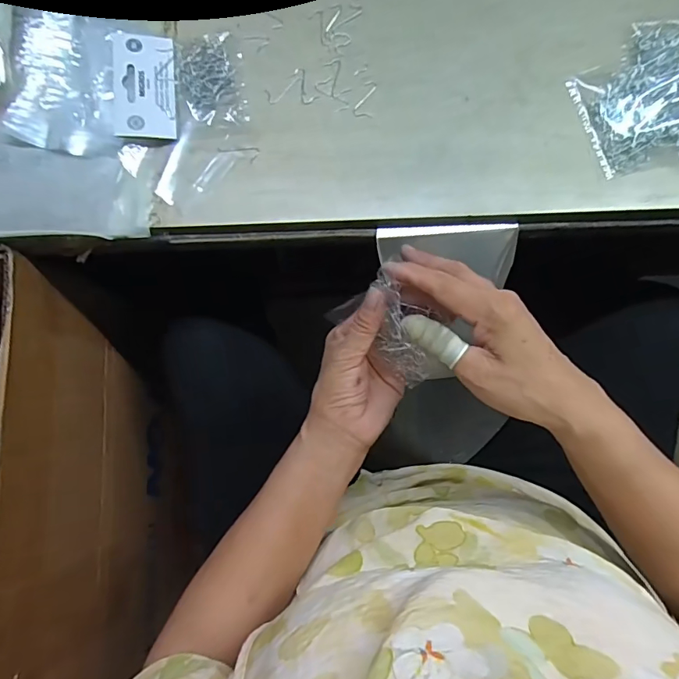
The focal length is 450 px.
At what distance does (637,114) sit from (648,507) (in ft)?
1.016

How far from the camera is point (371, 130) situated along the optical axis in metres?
0.387

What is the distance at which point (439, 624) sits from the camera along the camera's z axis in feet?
0.683

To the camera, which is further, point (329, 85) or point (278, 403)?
point (278, 403)

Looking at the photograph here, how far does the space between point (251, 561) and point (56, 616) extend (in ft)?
0.699

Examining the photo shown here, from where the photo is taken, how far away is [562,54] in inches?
15.68

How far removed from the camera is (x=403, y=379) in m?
0.371

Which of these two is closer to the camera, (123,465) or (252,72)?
(252,72)

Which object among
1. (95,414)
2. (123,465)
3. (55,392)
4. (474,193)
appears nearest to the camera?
(474,193)

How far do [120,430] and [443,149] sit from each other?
462mm

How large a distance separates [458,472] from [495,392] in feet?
0.600

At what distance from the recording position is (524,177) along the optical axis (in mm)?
374

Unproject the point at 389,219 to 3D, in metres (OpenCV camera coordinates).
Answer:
(0.042, -0.100, 0.374)

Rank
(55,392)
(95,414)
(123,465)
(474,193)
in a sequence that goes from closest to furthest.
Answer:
(474,193) < (55,392) < (95,414) < (123,465)

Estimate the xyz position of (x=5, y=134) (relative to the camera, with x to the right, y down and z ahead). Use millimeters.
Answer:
(-287, -176, 386)

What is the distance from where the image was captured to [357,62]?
0.398 m

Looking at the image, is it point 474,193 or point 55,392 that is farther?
point 55,392

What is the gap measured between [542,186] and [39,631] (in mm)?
556

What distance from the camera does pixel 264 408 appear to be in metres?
0.539

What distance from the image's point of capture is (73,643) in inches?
16.56

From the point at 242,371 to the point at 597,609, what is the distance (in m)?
0.386

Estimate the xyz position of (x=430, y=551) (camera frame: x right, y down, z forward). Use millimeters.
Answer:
(63, 148, 313)

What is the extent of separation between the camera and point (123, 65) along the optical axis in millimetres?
389
